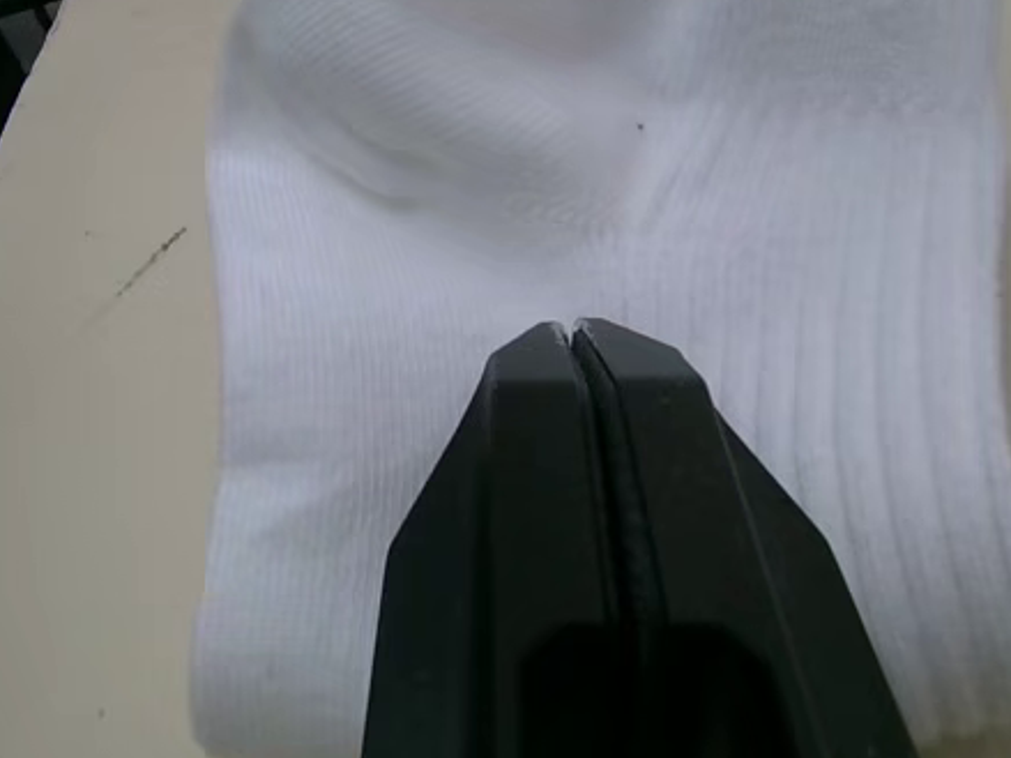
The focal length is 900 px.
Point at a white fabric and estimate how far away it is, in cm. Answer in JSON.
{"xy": [528, 97], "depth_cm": 12.2}
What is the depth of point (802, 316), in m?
0.101
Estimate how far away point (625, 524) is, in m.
0.063
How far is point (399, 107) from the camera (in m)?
0.120
